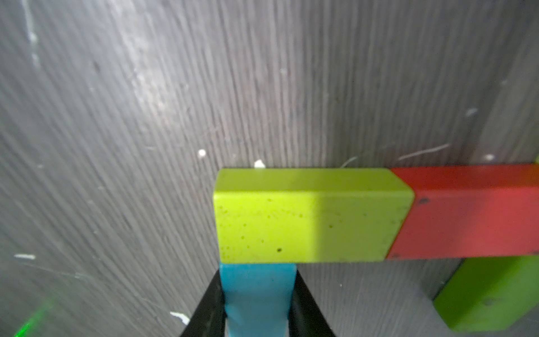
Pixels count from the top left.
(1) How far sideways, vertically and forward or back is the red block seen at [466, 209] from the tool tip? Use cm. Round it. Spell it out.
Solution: right by six centimetres / up by five centimetres / back by two centimetres
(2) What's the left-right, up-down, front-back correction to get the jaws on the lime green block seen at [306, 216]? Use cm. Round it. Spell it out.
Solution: right by one centimetre / up by five centimetres / back by two centimetres
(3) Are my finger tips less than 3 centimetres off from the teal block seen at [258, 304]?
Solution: yes
